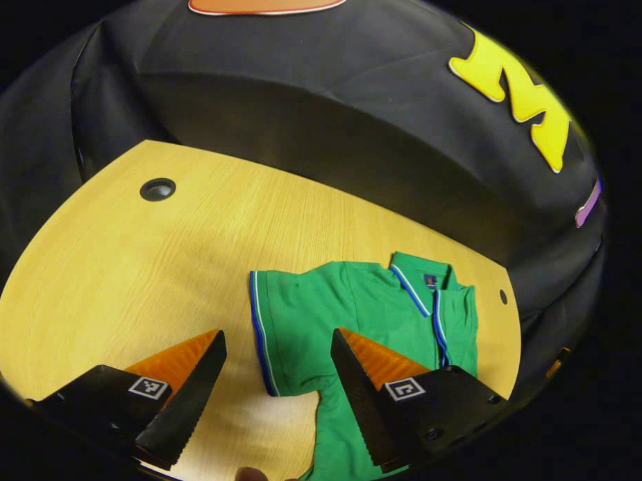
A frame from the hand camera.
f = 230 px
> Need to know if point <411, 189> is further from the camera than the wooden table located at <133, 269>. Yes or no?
yes
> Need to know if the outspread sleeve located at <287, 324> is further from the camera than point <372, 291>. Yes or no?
no
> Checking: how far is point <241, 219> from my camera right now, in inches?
10.9in
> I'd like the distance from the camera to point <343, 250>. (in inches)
12.2in
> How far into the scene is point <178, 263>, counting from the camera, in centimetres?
20.4cm
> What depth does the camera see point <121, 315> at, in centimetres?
13.8cm
